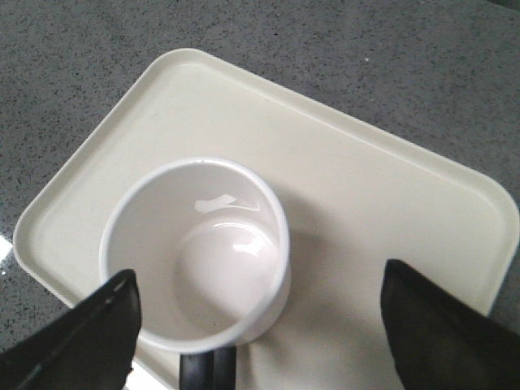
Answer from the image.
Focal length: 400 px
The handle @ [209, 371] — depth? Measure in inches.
8.1 in.
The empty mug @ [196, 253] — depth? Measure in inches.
11.1 in.
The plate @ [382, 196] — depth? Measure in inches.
11.0 in.
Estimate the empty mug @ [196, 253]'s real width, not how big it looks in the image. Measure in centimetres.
9.8 cm.
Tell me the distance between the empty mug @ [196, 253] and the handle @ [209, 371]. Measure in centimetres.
9.1 cm.
